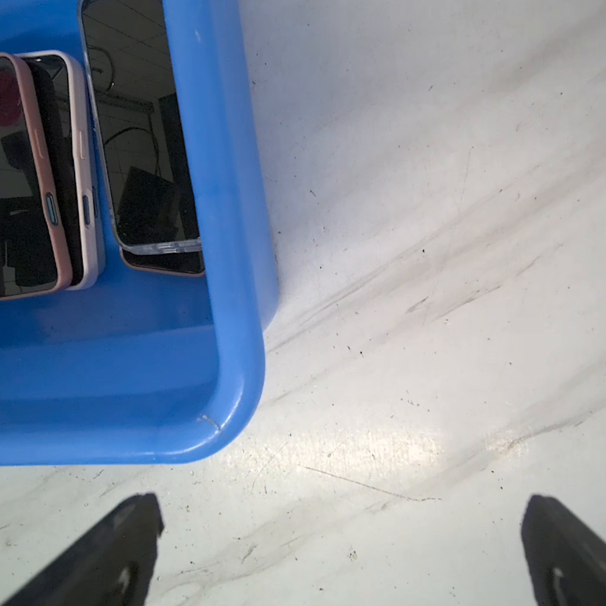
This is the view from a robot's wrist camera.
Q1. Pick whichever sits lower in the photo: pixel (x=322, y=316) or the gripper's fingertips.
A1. The gripper's fingertips

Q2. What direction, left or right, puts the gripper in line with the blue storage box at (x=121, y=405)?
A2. left

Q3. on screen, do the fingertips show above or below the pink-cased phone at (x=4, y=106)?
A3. Below

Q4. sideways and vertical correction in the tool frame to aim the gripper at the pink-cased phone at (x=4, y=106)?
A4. 0.227 m left, then 0.076 m up

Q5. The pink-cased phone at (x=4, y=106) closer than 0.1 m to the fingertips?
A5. No

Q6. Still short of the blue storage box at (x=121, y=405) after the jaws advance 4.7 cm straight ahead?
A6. Yes

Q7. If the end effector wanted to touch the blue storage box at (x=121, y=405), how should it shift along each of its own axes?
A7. 0.109 m left, then 0.042 m down, then 0.085 m forward

